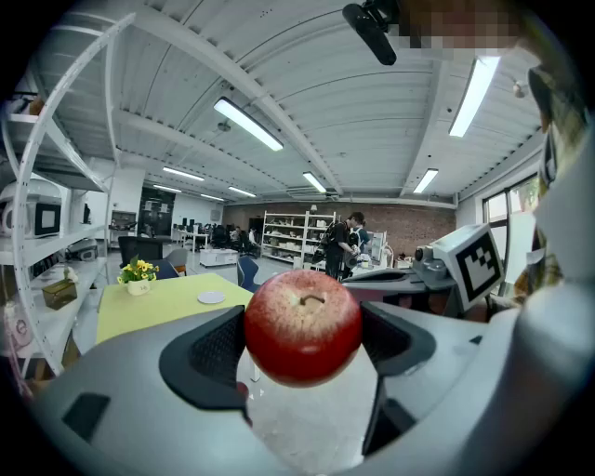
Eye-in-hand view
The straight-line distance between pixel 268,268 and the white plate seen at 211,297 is 370 cm.
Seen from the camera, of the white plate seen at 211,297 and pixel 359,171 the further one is pixel 359,171.
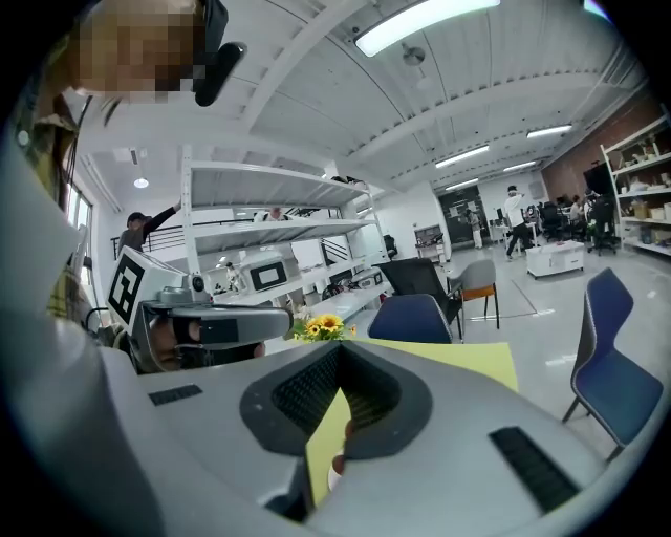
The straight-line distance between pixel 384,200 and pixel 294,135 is 396 cm.
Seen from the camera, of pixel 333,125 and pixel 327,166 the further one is pixel 327,166.
